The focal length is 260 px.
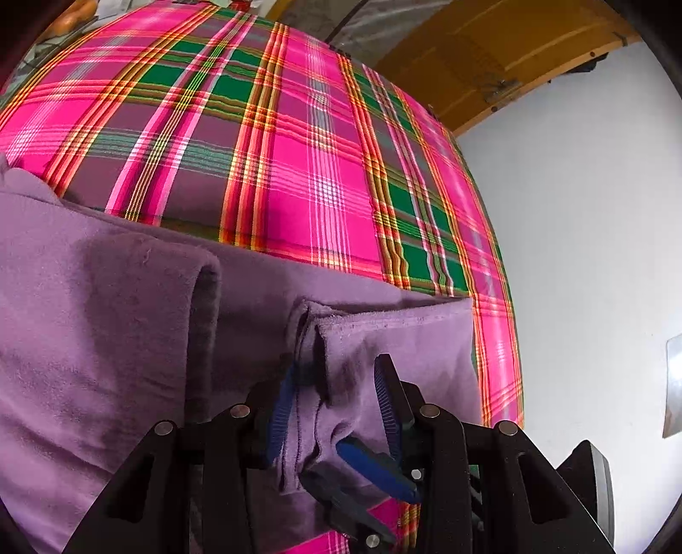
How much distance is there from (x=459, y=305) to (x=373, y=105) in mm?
312

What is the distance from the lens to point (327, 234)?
0.609 feet

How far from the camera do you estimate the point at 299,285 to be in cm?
14.5

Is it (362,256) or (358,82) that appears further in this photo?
(358,82)

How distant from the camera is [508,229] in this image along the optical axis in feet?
2.951

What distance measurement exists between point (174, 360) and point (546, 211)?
1138 mm

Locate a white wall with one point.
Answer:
[575,255]

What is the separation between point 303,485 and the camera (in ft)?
0.338

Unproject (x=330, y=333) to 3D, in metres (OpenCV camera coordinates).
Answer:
(-0.004, 0.020, 0.127)

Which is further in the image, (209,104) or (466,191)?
(466,191)

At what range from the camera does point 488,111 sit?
2.287 ft

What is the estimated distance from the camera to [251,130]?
0.172m

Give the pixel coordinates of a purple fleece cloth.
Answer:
[106,324]

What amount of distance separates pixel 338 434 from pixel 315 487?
0.031 metres

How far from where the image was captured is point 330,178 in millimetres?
206

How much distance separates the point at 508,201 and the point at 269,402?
1168 millimetres

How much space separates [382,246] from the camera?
0.712 ft

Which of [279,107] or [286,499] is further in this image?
[279,107]

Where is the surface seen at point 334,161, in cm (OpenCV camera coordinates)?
(-0.5, -11.7, 21.5)
